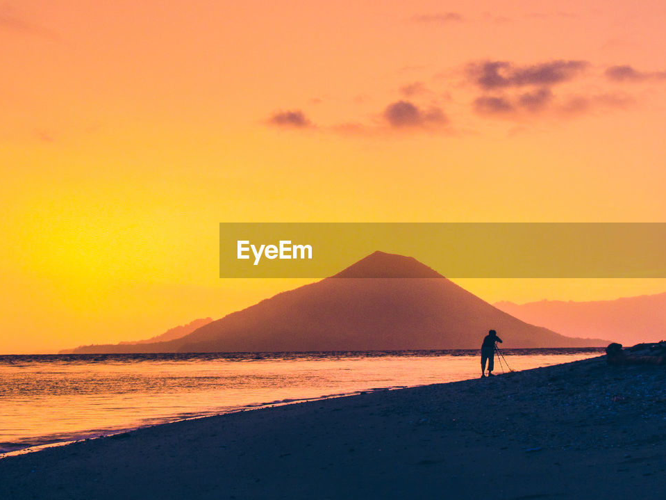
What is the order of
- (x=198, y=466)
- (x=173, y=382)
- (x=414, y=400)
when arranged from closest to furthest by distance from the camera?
(x=198, y=466)
(x=414, y=400)
(x=173, y=382)

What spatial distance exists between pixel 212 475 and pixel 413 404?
8.92 m

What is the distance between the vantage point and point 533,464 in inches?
537

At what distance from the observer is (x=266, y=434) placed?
20171 millimetres

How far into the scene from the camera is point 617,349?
23.5m

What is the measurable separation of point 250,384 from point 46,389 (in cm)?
1510

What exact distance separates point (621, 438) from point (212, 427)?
1330 centimetres

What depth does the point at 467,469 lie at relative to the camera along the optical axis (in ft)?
45.5

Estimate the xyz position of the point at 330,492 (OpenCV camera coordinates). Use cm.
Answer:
(-4, 459, 1326)

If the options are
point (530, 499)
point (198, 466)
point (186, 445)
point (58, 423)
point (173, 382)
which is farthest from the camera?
point (173, 382)

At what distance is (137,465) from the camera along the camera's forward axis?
17.3m

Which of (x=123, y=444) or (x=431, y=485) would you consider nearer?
(x=431, y=485)

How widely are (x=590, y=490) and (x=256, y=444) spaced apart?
969cm

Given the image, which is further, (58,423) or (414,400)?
(58,423)

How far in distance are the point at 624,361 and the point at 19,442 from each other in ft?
67.2

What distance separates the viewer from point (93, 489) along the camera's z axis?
1510 cm

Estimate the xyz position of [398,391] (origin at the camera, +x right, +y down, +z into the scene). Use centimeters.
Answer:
(264, 566, 2781)

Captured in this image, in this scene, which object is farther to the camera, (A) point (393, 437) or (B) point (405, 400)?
(B) point (405, 400)

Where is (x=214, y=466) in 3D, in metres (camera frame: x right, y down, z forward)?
(-2.77, 5.09, 16.51)

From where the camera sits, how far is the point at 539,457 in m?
14.1

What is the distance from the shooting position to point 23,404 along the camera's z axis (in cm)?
3973

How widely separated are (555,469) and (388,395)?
1400cm

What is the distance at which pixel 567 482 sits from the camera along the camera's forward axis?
12.2 m
